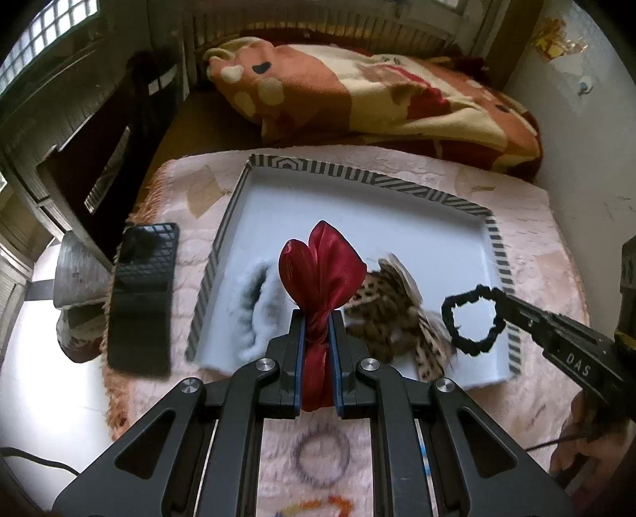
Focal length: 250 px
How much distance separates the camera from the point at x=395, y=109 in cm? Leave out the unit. 26.9
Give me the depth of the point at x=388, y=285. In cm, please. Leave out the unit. 22.6
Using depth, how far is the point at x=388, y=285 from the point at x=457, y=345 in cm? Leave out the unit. 8.9
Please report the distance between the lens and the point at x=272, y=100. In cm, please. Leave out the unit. 23.4
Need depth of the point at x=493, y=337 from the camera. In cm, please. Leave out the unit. 16.7
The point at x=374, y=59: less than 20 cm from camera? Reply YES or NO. NO
